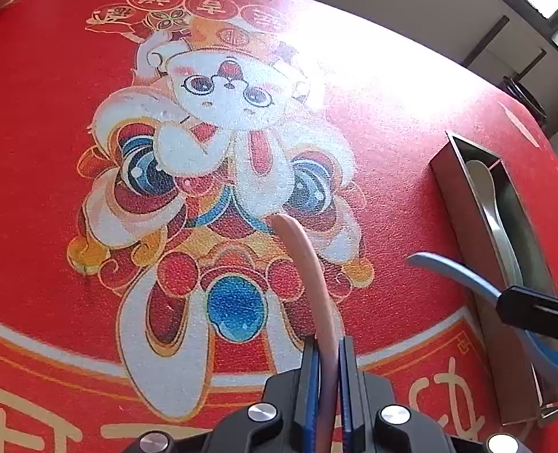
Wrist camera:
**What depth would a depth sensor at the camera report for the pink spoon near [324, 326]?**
11.2 centimetres

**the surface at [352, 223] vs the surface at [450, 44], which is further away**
the surface at [450, 44]

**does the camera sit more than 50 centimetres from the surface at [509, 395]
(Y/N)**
N

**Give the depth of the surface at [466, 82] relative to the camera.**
56.3 centimetres

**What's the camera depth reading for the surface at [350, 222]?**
25.5 centimetres

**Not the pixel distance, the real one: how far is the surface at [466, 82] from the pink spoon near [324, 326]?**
64.3 centimetres

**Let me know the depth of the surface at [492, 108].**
54.4 centimetres

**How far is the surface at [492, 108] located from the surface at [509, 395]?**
54.1 centimetres

